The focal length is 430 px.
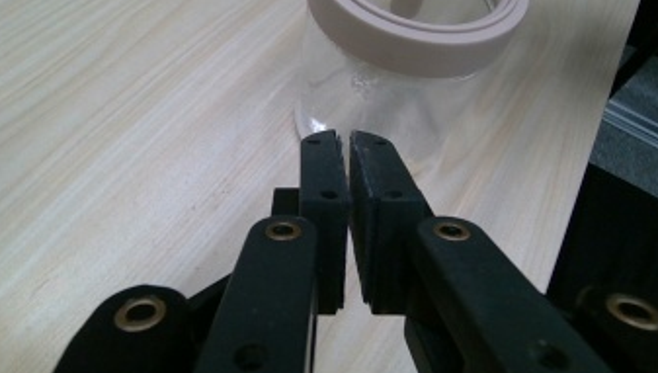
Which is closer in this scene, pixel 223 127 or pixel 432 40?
pixel 432 40

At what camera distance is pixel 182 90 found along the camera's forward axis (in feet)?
0.742

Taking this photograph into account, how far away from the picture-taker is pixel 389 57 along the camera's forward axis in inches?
5.57

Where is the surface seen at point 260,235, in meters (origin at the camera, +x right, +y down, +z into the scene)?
(-0.012, 0.009, 0.076)

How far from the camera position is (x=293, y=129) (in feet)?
0.734

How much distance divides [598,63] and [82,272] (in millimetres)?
327

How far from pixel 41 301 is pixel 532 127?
0.259m

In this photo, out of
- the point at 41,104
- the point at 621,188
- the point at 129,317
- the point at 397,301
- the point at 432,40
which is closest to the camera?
the point at 129,317

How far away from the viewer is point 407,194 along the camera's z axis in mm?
85

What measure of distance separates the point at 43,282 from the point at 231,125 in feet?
0.356

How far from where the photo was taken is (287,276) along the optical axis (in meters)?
0.067

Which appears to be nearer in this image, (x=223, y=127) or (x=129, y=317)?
(x=129, y=317)

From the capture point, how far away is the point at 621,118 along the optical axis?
46.86 inches

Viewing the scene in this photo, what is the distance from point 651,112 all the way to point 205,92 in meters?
1.402

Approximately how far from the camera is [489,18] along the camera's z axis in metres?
0.144

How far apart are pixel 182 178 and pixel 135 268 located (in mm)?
46

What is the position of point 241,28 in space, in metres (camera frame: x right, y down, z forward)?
(-0.054, -0.098, 0.256)

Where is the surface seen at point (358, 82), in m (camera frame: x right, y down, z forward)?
(0.011, -0.039, 0.158)

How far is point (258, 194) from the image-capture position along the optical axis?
0.203 meters

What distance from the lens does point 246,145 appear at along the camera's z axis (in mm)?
215

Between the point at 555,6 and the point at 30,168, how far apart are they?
35.1 centimetres

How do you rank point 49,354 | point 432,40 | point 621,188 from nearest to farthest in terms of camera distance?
point 432,40
point 49,354
point 621,188

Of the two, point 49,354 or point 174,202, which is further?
point 174,202
